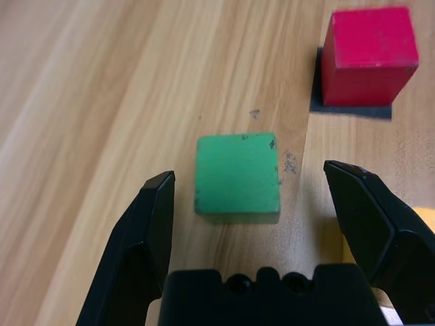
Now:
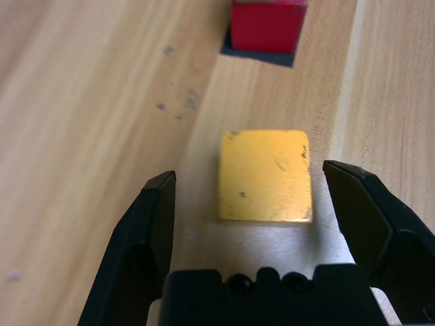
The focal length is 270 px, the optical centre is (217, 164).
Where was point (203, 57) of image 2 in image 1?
[293, 117]
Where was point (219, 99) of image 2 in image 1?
[318, 160]
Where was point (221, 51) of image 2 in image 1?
[310, 109]
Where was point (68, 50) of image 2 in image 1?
[154, 120]
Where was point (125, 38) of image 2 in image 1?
[209, 103]
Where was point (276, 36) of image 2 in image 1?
[375, 92]
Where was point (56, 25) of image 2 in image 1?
[139, 97]
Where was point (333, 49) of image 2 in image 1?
[433, 97]
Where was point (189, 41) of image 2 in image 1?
[276, 101]
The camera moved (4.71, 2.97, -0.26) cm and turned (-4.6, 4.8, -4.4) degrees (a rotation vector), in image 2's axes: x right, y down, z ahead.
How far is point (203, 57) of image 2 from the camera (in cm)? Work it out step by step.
Match in image 1: (293, 117)
Lens distortion: small
Corrected for the turn = (293, 117) rotated by (4.6, -4.8, 4.4) degrees = (274, 101)
Parallax in x = 274 - 203 = 71 px
Pixels from centre = 274 - 217 = 57 px
Depth = (focal length * move right - pixels from centre * move ahead) / parallax = (270 * 4.71 - 57 * (-0.26)) / 71 = (1271.7 - (-14.82)) / 71 = 1286.52 / 71 = 18.1 cm
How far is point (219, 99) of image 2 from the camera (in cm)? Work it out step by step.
Match in image 1: (318, 160)
Lens distortion: small
Corrected for the turn = (318, 160) rotated by (4.6, -4.8, 4.4) degrees = (294, 145)
Parallax in x = 294 - 219 = 75 px
Pixels from centre = 294 - 217 = 77 px
Depth = (focal length * move right - pixels from centre * move ahead) / parallax = (270 * 4.71 - 77 * (-0.26)) / 75 = (1271.7 - (-20.02)) / 75 = 1291.72 / 75 = 17.2 cm
